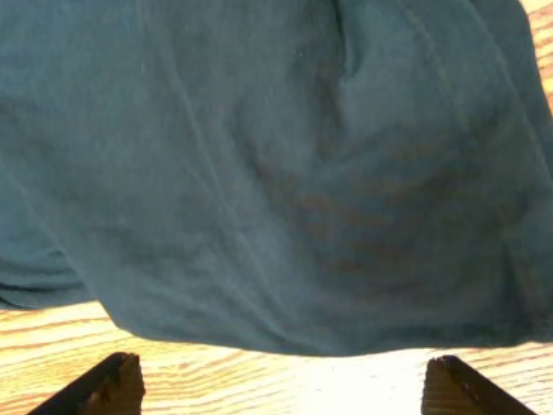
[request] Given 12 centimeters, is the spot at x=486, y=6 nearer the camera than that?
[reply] no
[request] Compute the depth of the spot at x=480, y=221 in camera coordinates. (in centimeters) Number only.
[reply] 18
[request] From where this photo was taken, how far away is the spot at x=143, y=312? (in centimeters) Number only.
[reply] 24
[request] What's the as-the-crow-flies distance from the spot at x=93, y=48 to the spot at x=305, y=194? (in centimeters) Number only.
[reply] 11
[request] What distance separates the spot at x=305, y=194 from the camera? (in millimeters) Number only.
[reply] 199
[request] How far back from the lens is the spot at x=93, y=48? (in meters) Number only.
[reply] 0.21
